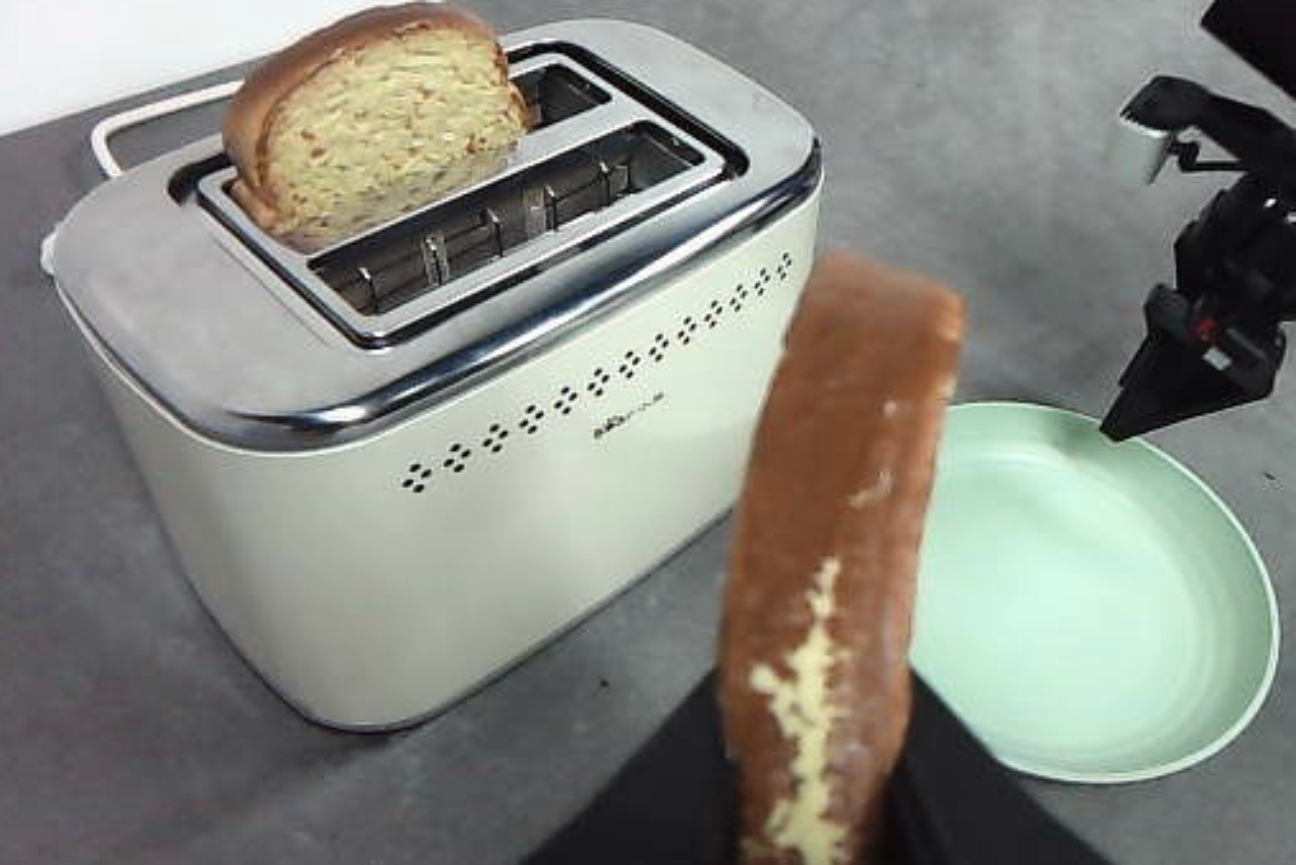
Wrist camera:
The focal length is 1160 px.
distance from camera to the plate at [1095, 631]: 518 mm
the bread at [366, 121] est. width: 62 mm
the bread at [366, 121] size along longest axis: 100 mm
the bread at [366, 121] range from camera: 392 mm
sensor-to-toaster at [417, 440] distance: 342 mm
